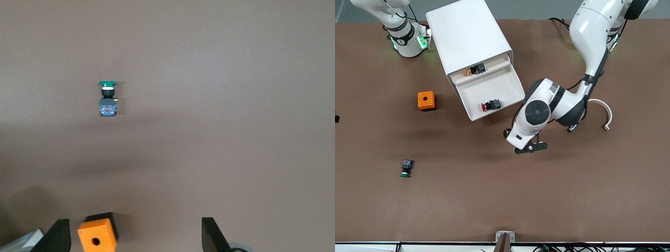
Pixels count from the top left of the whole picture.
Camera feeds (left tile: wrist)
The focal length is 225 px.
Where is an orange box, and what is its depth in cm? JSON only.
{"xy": [97, 237], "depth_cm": 54.0}
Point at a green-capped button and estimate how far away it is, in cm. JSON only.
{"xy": [108, 99], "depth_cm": 50.9}
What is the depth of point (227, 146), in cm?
53.8
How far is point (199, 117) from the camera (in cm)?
52.9
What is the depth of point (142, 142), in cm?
55.0
